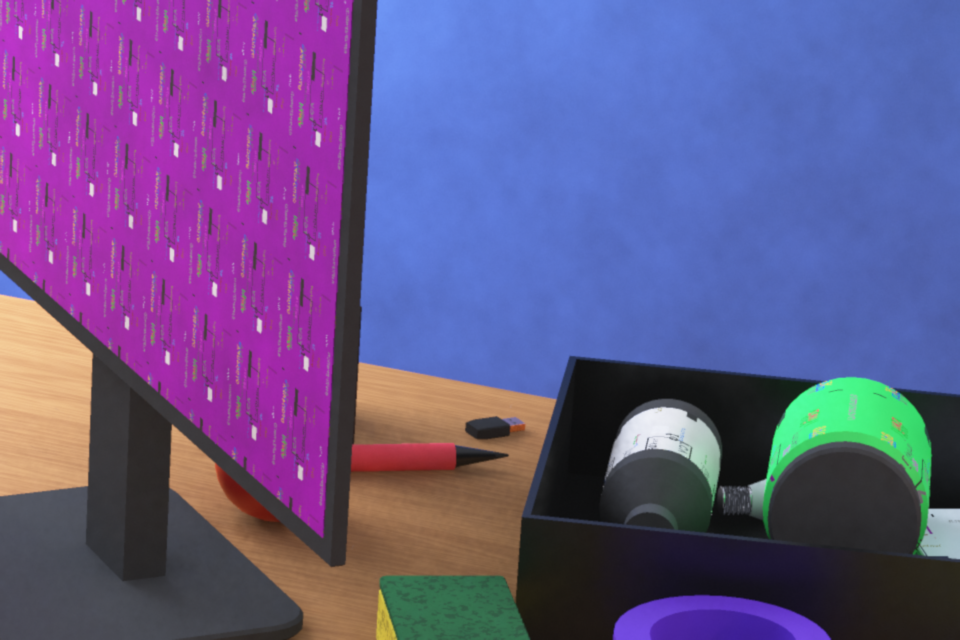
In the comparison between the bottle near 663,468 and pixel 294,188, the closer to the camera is pixel 294,188.
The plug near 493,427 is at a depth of 256 centimeters.
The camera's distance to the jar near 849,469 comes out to 227 centimeters.
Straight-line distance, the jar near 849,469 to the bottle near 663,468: 14 centimeters.
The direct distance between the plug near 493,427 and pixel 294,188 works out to 57 centimeters.
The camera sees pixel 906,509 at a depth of 227 centimeters.
